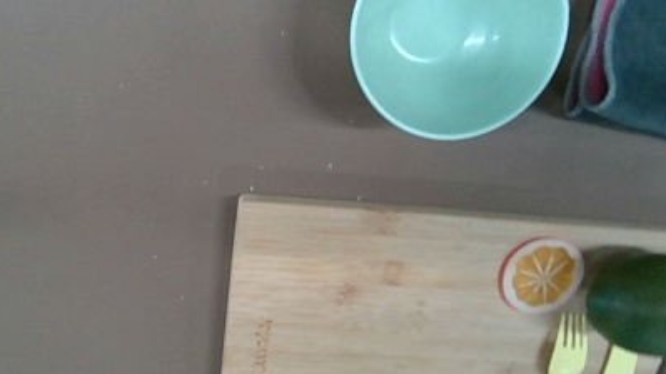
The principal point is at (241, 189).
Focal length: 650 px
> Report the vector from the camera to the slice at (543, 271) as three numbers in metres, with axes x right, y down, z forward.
(0.207, 0.056, 0.440)
